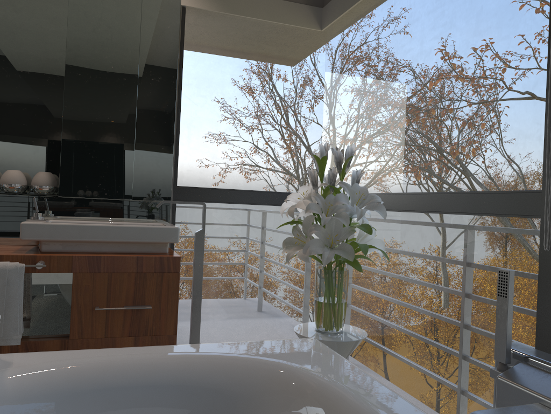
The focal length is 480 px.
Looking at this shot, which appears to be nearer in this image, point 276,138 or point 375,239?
point 375,239

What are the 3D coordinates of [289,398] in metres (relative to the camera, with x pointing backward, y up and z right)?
(-1.36, -0.56, 0.04)

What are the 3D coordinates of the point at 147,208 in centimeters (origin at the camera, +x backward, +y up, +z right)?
(-284, -4, -76)

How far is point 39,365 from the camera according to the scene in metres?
1.36

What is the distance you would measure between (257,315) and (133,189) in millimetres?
5811

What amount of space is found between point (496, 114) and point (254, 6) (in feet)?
38.4

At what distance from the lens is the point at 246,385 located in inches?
56.4

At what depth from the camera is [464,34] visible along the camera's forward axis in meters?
3.95

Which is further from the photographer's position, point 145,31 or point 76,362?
point 145,31

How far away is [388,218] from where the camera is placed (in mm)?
4456

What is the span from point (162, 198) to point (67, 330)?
2.99 ft

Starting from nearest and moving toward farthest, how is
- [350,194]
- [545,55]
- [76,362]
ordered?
[76,362] < [350,194] < [545,55]

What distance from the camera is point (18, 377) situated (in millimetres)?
1292

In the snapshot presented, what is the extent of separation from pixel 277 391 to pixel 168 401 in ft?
1.06

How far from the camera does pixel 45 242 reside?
7.66ft

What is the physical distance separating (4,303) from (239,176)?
3658 millimetres

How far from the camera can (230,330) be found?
7808mm

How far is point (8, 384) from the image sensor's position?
1.26m

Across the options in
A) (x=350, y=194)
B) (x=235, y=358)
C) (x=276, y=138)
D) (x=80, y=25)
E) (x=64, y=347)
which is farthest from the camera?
(x=276, y=138)

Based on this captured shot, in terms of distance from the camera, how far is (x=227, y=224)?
9.03 metres

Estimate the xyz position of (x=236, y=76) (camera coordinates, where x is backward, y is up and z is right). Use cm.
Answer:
(-575, 151, -47)

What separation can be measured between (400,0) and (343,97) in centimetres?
114

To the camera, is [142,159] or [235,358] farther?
[142,159]
